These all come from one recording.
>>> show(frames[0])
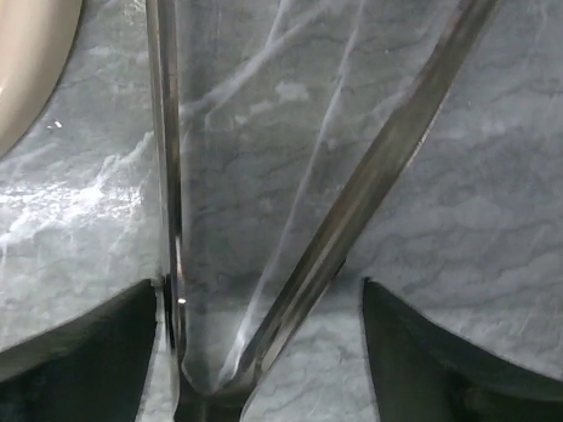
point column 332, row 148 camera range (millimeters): 139
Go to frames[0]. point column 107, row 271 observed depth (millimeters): 151
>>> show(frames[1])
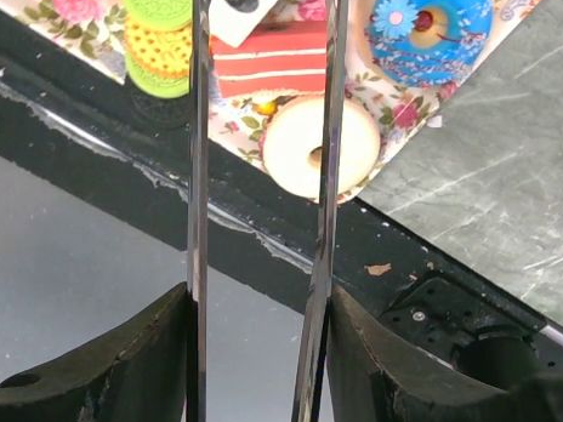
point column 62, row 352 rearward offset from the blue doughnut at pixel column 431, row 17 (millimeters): 210
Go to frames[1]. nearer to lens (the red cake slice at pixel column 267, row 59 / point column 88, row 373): point column 88, row 373
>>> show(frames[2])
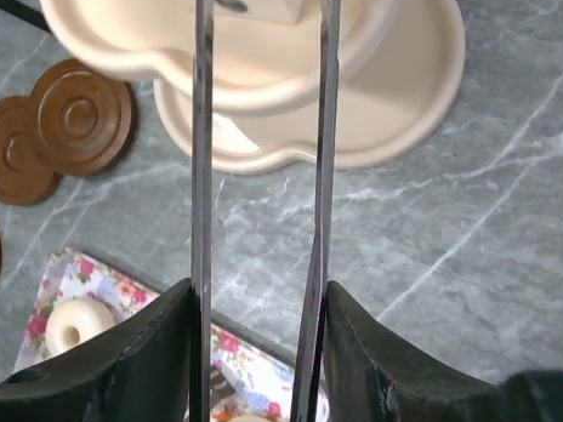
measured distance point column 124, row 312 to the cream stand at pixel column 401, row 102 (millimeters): 303
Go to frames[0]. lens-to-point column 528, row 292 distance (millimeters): 159
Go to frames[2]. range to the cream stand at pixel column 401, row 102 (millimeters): 357
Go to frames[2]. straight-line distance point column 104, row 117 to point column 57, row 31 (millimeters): 160
